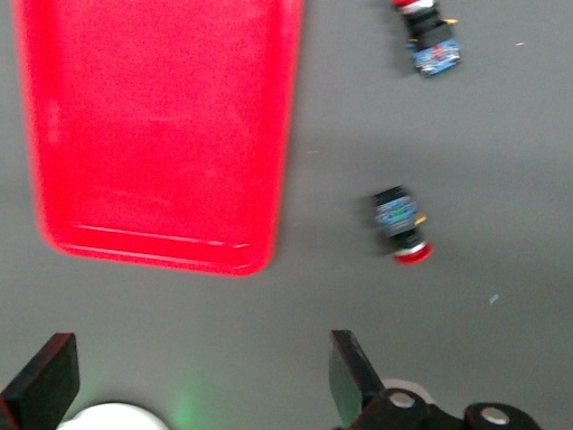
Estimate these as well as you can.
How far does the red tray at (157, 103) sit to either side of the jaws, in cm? 6.9 centimetres left
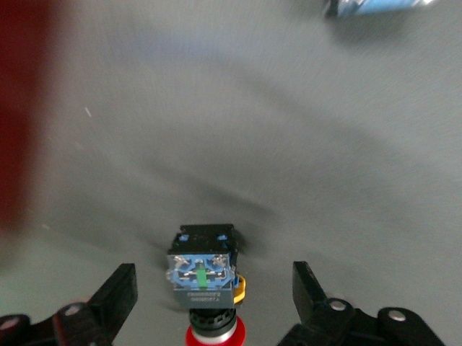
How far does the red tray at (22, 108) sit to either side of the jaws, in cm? 10.2 centimetres left
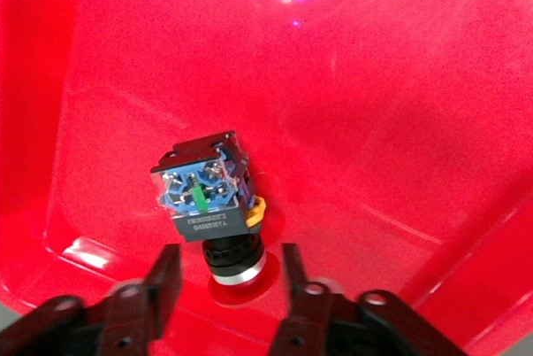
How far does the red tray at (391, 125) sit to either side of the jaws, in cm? 7.0 centimetres right
